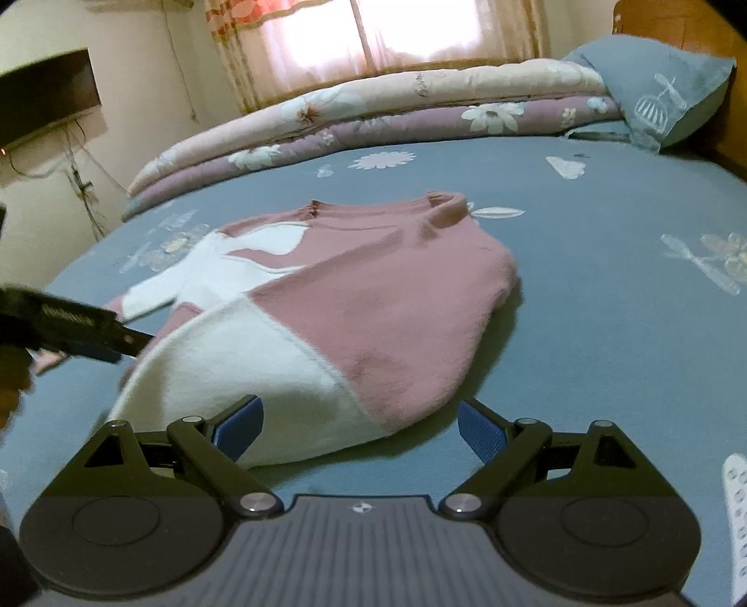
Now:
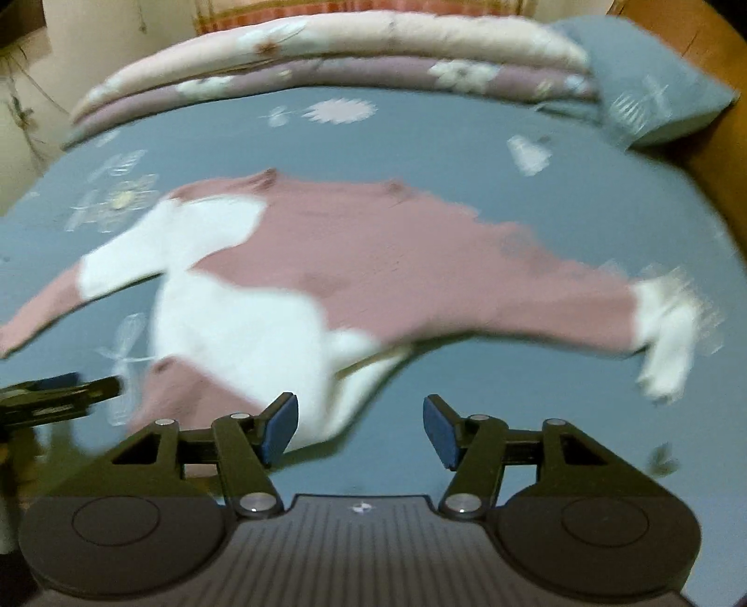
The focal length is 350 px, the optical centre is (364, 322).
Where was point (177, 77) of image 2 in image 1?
[228, 148]
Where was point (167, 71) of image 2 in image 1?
[218, 143]
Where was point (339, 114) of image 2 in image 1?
[382, 161]
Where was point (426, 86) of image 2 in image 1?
[463, 134]
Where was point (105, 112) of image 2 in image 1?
[161, 184]
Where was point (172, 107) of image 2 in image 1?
[224, 178]
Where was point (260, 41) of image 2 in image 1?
[302, 107]
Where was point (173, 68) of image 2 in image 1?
[224, 140]
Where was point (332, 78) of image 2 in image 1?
[372, 137]
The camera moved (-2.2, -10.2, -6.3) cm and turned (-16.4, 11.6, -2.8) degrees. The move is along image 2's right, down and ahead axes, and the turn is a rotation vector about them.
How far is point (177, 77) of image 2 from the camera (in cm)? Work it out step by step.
Same point in image 1: (228, 148)
Lens distortion: too large to triangulate
Depth ≈ 73.9 cm
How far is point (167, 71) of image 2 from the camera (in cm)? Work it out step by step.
Same point in image 1: (218, 143)
Lens distortion: too large to triangulate
Depth ≈ 71.8 cm
